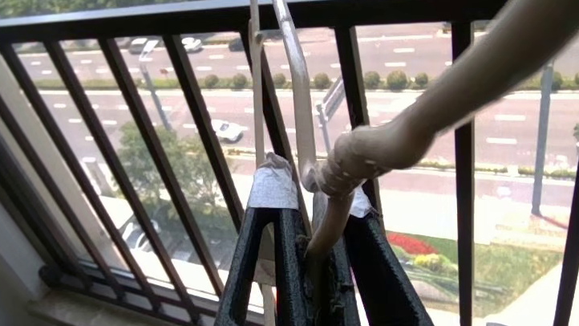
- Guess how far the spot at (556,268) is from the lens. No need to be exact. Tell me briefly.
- The depth of the spot at (556,268) is 729 millimetres.
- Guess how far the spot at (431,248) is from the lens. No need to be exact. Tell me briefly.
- The depth of the spot at (431,248) is 811 millimetres.
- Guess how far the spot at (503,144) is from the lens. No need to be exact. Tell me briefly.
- The depth of the spot at (503,144) is 651 millimetres.
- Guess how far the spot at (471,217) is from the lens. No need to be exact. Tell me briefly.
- The depth of the spot at (471,217) is 712 millimetres.
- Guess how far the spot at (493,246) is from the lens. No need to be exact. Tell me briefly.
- The depth of the spot at (493,246) is 754 millimetres.
